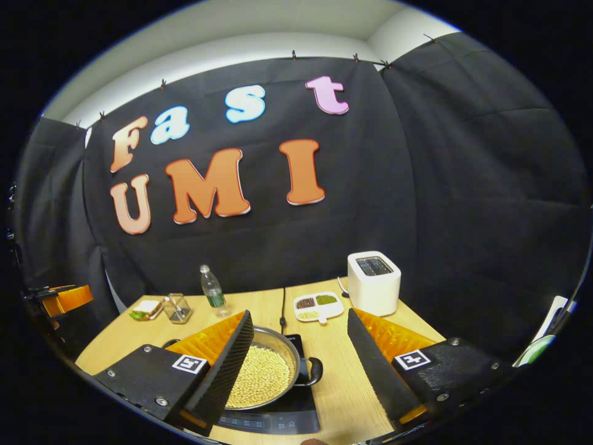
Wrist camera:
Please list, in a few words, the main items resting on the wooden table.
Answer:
Pan, cooktop, bottle, divided dish, white appliance, small holders
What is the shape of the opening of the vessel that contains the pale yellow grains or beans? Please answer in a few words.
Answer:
Round
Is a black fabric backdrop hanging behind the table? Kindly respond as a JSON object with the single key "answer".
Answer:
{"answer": "yes"}
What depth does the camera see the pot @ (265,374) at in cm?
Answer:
Approximately 27.5 centimeters.
